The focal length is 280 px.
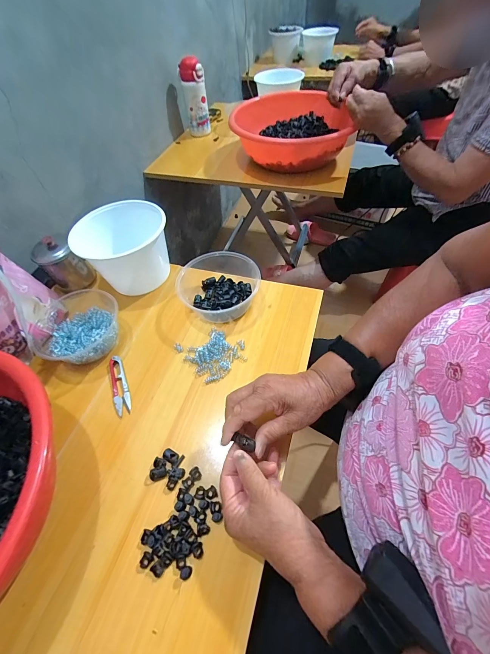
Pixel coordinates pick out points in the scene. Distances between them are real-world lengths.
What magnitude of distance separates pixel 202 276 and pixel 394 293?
1.151 feet

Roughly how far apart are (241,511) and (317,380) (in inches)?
6.29

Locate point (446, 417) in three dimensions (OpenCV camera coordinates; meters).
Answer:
(0.143, 0.064, 0.202)

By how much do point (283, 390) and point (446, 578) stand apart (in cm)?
18.3

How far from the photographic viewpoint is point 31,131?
535mm

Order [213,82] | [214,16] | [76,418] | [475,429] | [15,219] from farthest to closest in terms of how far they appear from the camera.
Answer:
[213,82]
[214,16]
[15,219]
[76,418]
[475,429]

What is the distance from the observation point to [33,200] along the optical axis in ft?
1.88

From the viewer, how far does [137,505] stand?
35.0cm

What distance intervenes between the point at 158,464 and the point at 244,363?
0.18 m

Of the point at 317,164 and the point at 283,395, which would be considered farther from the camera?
the point at 317,164

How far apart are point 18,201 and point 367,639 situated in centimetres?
78.5

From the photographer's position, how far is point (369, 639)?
0.683 ft

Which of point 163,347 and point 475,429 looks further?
point 163,347

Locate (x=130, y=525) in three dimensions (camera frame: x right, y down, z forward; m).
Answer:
(-0.137, 0.236, 0.339)

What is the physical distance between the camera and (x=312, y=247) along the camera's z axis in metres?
1.39

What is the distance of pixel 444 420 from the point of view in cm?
20.5

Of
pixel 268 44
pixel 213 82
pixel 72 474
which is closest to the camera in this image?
pixel 72 474

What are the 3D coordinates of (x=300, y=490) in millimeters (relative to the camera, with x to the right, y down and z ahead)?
(143, 425, 739)

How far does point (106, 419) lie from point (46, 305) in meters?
0.24

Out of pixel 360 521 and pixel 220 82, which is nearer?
pixel 360 521

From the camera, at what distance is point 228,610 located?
0.956 ft

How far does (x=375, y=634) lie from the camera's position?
209mm

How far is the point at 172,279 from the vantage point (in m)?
0.58
